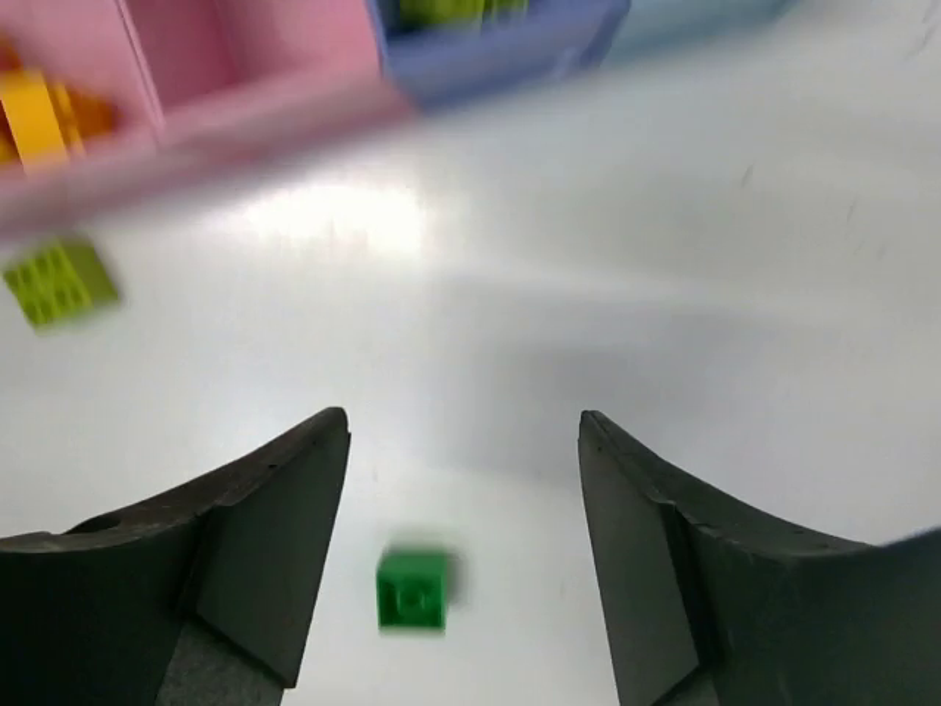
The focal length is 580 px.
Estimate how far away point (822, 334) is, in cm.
24.9
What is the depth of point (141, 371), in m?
0.27
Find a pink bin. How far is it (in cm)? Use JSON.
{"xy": [216, 84], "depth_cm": 21.9}
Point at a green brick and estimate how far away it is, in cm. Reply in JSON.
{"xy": [61, 283], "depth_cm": 24.3}
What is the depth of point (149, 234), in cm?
25.7
